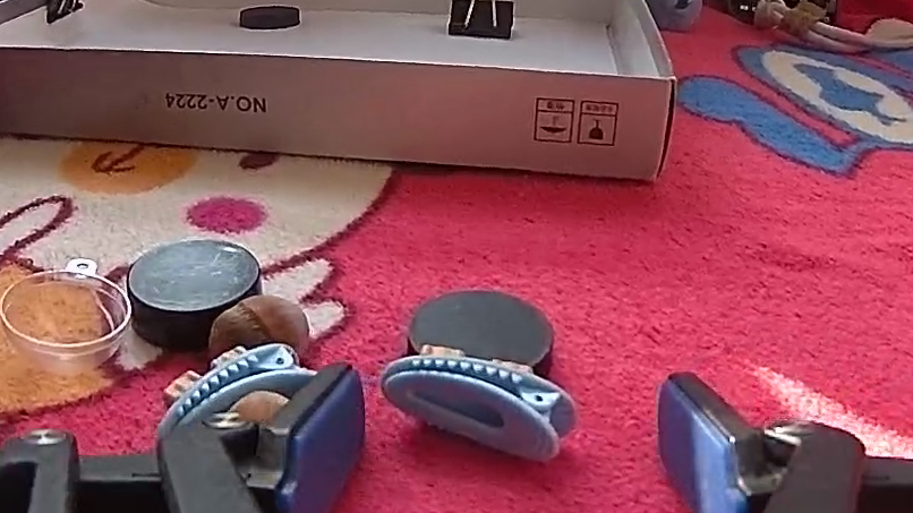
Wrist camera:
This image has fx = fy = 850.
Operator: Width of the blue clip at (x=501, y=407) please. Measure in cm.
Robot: 1.6 cm
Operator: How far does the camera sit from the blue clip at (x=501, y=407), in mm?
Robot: 156 mm
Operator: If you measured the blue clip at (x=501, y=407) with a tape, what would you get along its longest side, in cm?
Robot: 3.8 cm
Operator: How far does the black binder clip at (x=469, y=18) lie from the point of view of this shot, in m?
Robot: 0.442 m
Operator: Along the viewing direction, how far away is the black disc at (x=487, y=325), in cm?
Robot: 19.2 cm
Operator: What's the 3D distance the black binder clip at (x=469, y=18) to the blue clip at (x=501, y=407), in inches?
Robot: 12.4 in
